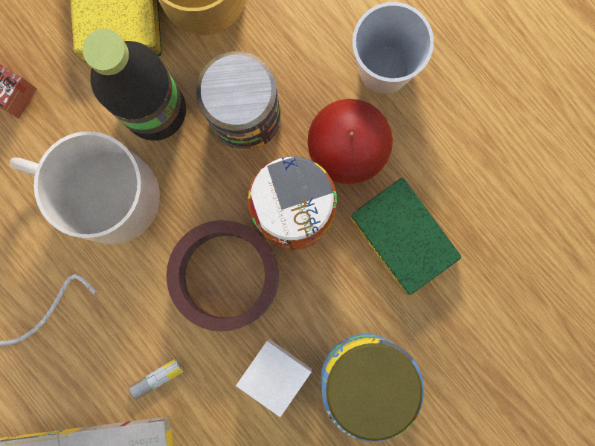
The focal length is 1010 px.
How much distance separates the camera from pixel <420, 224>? approximately 90.7 centimetres
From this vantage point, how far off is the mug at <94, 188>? approximately 94.2 centimetres
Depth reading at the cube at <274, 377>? approximately 88.4 centimetres
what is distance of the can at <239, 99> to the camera approximately 82.7 centimetres
